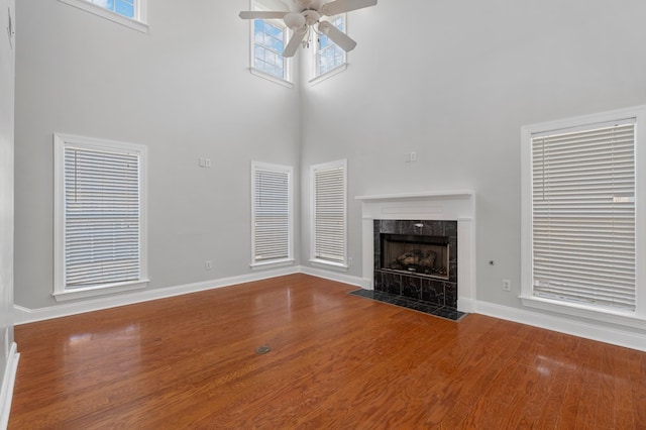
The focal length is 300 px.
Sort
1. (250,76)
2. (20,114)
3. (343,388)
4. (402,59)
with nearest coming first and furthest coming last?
(343,388), (20,114), (402,59), (250,76)

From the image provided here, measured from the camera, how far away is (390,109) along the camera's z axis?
4.67 m

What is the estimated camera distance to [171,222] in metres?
4.51

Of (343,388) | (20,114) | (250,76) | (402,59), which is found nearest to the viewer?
(343,388)

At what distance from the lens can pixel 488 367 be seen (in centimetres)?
243

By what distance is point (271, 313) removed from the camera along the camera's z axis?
3748 mm

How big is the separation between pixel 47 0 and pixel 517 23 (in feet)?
17.8

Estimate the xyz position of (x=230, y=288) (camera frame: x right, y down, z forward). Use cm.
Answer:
(-152, 121, 497)

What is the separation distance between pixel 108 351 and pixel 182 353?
68cm

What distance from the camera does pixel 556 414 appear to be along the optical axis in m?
1.89

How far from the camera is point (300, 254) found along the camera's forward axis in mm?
6191

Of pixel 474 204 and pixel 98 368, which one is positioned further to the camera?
pixel 474 204

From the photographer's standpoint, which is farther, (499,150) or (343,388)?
(499,150)

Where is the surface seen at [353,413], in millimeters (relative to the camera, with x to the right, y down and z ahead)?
(194, 1249, 1899)

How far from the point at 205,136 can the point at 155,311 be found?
2694mm

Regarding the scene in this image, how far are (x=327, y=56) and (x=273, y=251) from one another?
12.7 feet

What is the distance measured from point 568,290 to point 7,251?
4.90m

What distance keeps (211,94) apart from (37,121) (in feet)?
7.36

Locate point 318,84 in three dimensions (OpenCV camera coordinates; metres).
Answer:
(-0.09, -2.50, 5.77)

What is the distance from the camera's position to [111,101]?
3.97 meters

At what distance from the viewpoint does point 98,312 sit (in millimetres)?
3803

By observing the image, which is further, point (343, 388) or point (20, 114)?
point (20, 114)

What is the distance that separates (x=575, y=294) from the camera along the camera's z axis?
307cm
